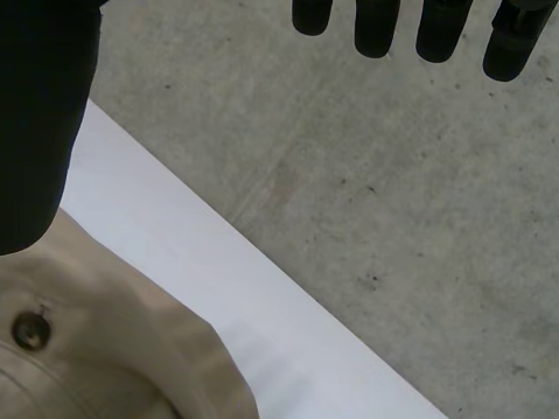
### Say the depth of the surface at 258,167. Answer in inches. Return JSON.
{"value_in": 26.2}

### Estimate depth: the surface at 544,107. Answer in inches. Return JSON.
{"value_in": 20.4}

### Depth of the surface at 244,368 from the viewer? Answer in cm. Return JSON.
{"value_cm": 43.1}

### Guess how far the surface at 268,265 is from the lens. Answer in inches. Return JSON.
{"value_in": 25.5}

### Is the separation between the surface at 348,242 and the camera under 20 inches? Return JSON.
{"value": false}

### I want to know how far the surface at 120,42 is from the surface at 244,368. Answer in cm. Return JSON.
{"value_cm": 56.9}

